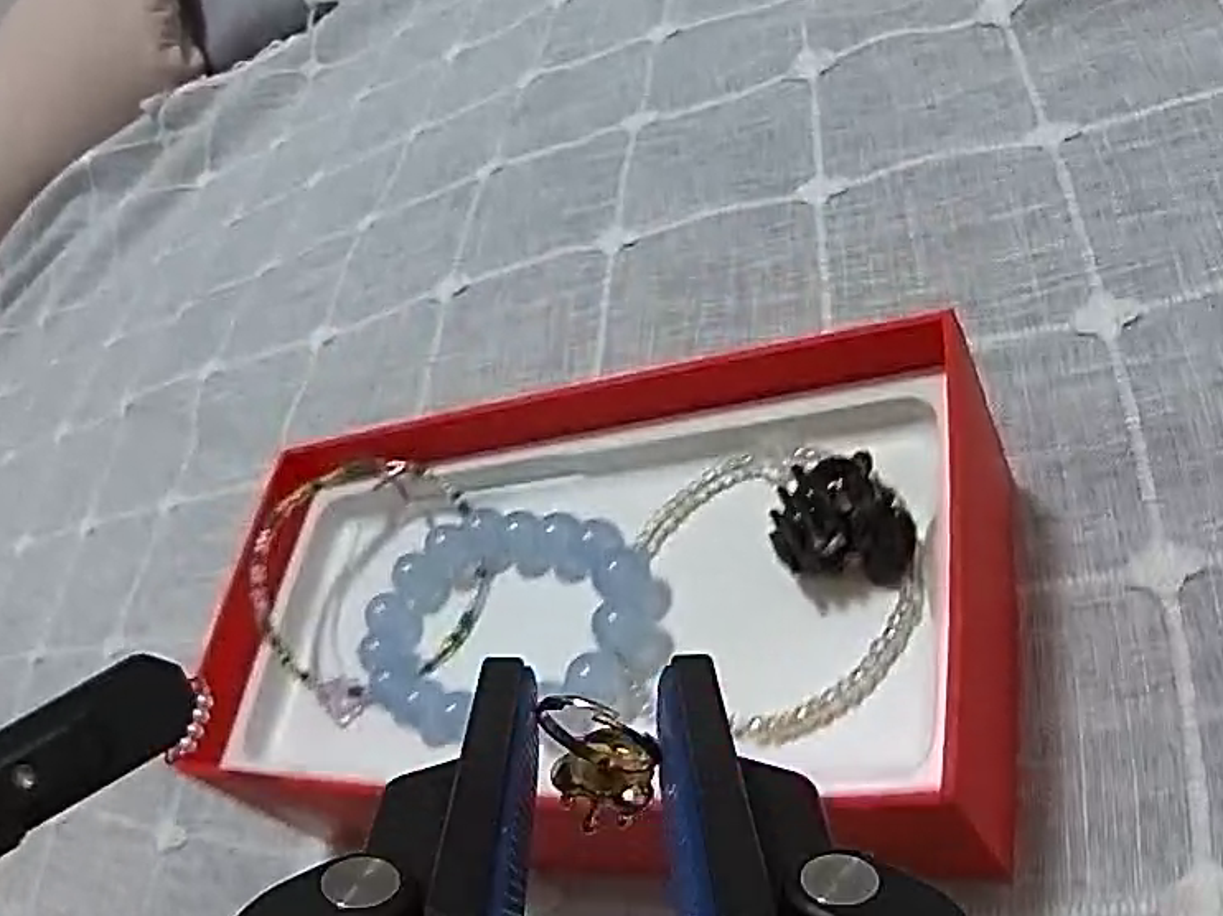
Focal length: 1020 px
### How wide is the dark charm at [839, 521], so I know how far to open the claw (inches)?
1.0

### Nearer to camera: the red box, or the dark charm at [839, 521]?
red box

